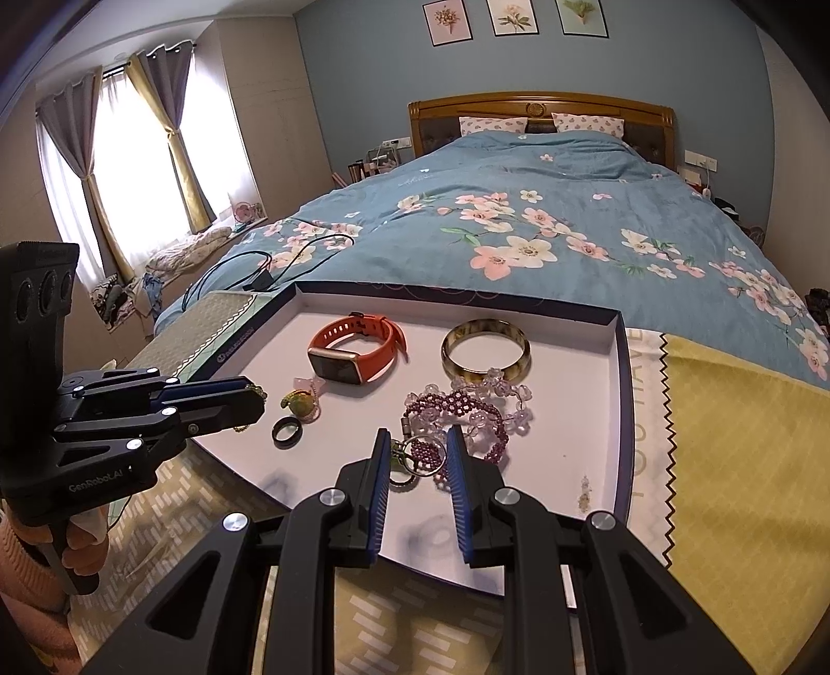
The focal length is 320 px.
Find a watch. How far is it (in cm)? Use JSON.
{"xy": [332, 364], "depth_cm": 21.6}
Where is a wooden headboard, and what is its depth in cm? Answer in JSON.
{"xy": [537, 106], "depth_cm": 142.3}
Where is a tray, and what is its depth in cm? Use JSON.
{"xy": [575, 458], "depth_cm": 15.3}
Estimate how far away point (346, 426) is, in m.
0.198
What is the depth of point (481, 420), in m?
0.172
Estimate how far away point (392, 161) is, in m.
2.194
